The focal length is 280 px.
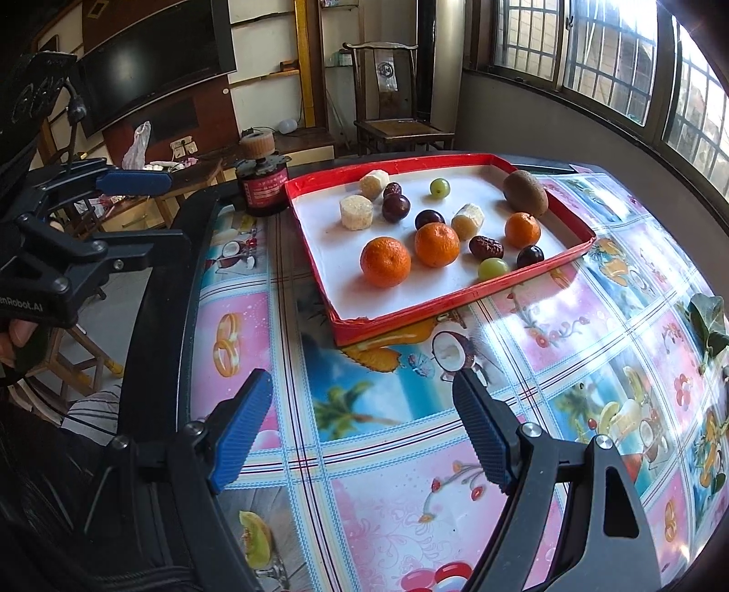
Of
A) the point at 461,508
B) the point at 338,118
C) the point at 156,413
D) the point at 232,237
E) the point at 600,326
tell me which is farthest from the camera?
the point at 338,118

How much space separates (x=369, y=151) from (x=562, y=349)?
1.489m

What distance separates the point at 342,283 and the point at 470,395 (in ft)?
0.465

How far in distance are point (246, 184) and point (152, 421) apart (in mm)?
234

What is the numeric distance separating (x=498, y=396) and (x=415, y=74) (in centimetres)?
184.5

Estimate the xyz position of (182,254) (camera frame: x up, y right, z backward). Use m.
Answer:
(0.023, -0.088, -0.117)

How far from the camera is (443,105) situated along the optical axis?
1.461 meters

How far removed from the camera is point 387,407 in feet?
0.515

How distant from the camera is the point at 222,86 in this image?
128.1 centimetres

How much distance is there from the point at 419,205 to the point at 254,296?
0.190 m

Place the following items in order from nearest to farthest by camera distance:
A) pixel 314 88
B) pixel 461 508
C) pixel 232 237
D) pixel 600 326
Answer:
pixel 461 508, pixel 600 326, pixel 232 237, pixel 314 88

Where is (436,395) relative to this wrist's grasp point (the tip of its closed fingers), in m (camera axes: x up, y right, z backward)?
(-0.021, 0.045, -0.031)

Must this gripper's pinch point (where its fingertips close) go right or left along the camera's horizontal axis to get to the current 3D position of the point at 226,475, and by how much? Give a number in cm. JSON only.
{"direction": "left", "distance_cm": 4.0}

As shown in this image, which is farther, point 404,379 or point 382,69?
point 382,69

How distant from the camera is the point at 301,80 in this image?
4.647ft

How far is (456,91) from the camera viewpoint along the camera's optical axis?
55.33 inches

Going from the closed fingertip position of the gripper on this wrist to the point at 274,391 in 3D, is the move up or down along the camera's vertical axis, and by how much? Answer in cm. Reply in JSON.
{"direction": "down", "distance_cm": 2.0}

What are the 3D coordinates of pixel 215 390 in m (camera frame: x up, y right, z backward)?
(-0.060, -0.097, -0.161)

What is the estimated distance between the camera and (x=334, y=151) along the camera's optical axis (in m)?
1.587

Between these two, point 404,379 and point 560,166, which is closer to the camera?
point 404,379

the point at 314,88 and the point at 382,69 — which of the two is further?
the point at 314,88

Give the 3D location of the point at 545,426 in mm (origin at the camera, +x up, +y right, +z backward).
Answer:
(-82, 119, -139)

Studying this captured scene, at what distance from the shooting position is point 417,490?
12.4 centimetres

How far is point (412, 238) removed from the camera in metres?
0.247

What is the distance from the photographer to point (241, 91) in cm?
138.2

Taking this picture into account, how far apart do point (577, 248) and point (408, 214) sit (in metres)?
0.174

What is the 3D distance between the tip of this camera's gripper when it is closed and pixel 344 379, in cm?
4.3
